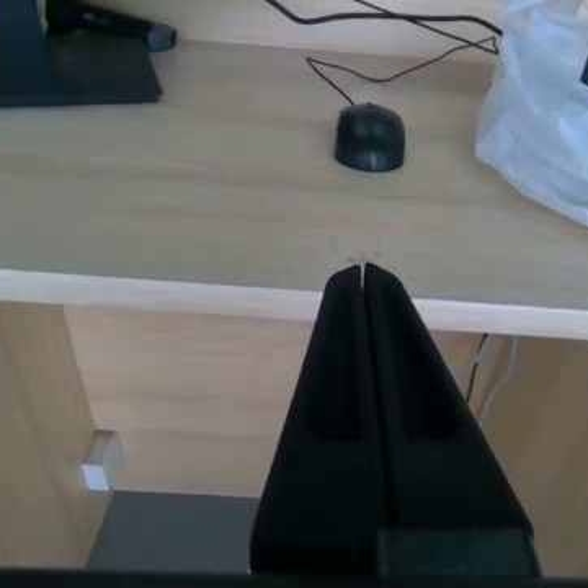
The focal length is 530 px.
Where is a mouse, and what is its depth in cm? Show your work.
Pixel: (369, 128)
Opposite edges: (336, 135), (406, 140)
Size in pixels = sqrt((406 - 336)^2 + (140 - 135)^2) = 70 px
Physical size ≈ 5.4 cm
Distance from the camera = focal length * physical size / size in pixels = 530 * 5.4 / 70 = 40.9 cm
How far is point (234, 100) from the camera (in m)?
0.505
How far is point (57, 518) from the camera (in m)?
0.933
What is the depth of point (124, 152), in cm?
39.5
